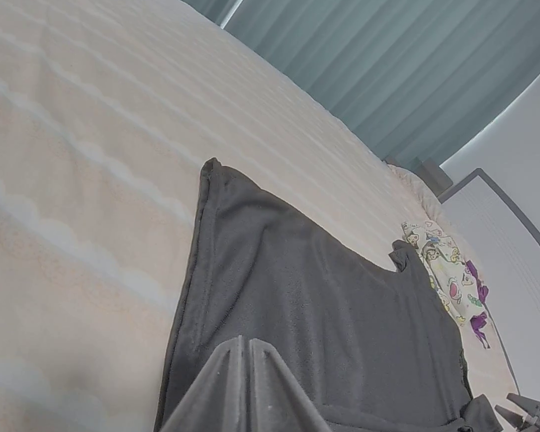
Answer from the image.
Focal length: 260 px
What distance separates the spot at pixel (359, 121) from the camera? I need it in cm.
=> It's roughly 165.4 cm from the lens.
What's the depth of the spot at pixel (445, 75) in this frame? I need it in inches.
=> Somewhere near 54.9 in.
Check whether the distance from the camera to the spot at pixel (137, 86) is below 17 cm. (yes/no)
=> No.
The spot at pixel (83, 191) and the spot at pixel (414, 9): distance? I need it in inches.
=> It comes to 72.5 in.
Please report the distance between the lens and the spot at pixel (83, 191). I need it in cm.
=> Maybe 15.1 cm.
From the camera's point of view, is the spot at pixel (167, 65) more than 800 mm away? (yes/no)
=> No.
